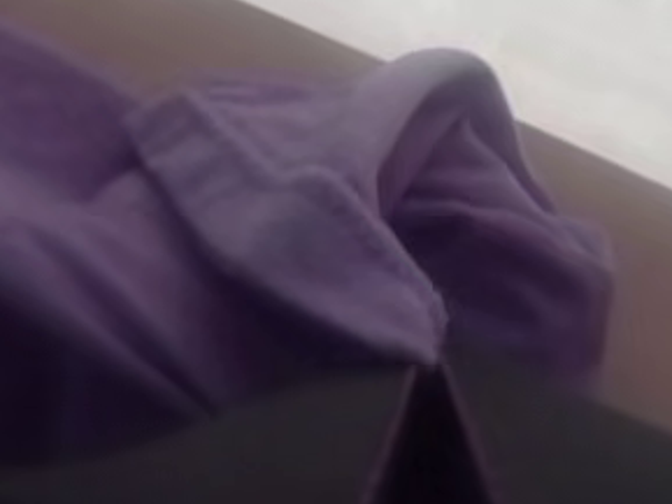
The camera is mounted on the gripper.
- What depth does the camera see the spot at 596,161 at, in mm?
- approximately 251 mm
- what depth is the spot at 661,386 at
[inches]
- approximately 8.2 in
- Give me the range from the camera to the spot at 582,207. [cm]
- approximately 23.9 cm
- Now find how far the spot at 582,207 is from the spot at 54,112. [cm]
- approximately 16.1 cm
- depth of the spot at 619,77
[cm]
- approximately 29.9 cm
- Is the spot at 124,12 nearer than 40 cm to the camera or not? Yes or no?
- yes
